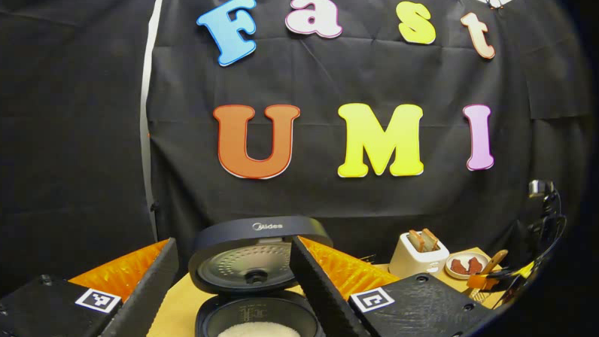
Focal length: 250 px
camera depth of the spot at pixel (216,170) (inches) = 33.6
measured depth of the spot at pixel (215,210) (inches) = 33.9
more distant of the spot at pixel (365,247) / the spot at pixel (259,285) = spot at pixel (365,247)
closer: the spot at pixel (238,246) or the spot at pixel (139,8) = spot at pixel (238,246)
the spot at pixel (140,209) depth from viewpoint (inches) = 31.1
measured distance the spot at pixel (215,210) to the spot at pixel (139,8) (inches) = 39.4
